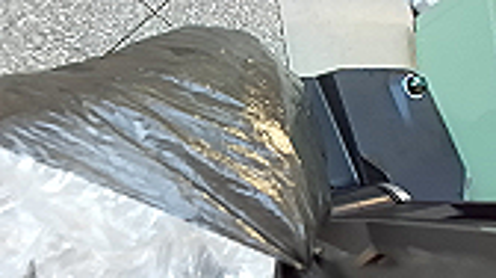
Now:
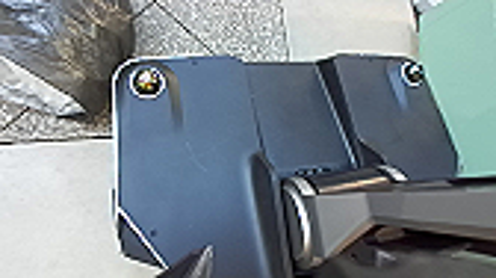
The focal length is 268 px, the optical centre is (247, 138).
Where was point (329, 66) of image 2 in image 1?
[329, 81]
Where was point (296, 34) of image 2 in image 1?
[296, 39]
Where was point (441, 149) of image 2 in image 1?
[446, 163]
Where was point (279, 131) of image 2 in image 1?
hidden
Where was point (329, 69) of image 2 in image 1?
[329, 83]
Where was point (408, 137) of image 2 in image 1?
[412, 151]
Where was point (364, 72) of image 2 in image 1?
[366, 85]
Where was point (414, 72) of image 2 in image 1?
[417, 84]
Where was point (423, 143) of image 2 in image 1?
[427, 157]
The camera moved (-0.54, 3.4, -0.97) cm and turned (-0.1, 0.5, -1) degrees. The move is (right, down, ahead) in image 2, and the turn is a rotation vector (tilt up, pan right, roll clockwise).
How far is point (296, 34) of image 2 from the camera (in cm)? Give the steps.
Match in image 1: (296, 39)
Lens distortion: small
Corrected for the turn = (296, 39) rotated by (0.1, -0.5, 1) degrees = (295, 39)
Shift in y = 39 − 34 = 5 px, too small to triangulate
Depth by eye ≈ 89.7 cm
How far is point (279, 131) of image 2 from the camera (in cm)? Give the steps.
Match in image 1: hidden, so can't triangulate
Depth by eye ≈ 52.2 cm
